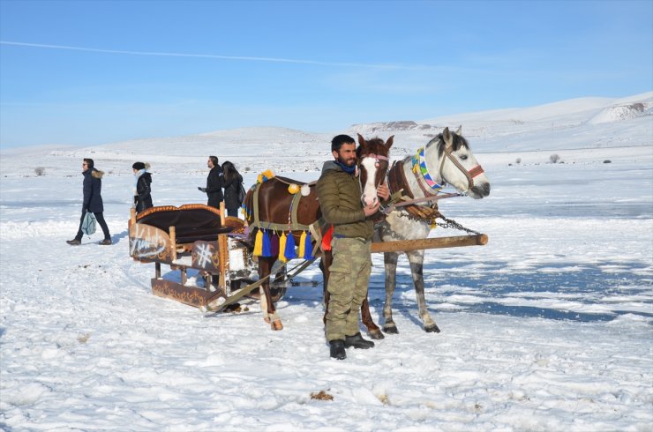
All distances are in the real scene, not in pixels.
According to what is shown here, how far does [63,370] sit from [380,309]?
3.72 m

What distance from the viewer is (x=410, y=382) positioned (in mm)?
5090

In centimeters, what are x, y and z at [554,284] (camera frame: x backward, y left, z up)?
(-908, -315, -94)

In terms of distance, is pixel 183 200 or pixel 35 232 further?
pixel 183 200

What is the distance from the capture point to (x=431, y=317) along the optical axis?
7.16m

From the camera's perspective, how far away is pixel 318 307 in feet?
26.5

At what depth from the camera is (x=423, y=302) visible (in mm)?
6715

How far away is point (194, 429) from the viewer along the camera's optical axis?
164 inches

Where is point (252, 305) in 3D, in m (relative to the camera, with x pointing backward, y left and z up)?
(-8.29, 0.93, -1.13)

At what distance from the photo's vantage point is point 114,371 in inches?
211

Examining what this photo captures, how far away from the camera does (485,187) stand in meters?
6.05

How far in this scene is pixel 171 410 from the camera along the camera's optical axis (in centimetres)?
449

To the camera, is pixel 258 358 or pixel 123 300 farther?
pixel 123 300

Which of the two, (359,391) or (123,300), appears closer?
(359,391)

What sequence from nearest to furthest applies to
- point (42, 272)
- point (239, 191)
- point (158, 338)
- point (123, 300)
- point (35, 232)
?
point (158, 338) → point (123, 300) → point (42, 272) → point (239, 191) → point (35, 232)

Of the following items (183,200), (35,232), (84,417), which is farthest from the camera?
(183,200)

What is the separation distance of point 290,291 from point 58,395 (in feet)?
16.1

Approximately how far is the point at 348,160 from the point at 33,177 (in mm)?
43862

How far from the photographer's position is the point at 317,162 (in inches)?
2437

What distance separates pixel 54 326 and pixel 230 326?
1.84 m

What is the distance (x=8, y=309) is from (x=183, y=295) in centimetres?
203

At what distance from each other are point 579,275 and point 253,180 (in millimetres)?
26297

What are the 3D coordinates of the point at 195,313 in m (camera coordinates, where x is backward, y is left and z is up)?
(-7.75, 1.54, -1.15)
